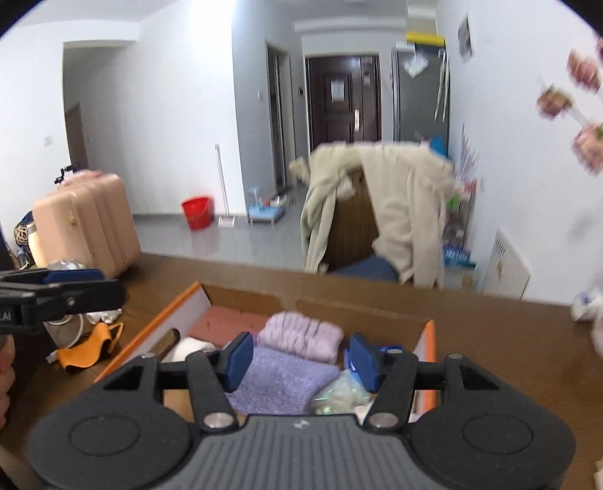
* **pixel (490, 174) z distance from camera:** 3.9 feet
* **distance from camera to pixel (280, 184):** 12.1 feet
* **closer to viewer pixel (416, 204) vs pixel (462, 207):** pixel (416, 204)
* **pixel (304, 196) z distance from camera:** 11.7 feet
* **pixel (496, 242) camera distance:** 3.6 feet
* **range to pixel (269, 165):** 10.3 feet
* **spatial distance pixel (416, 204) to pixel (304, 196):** 9.4 feet
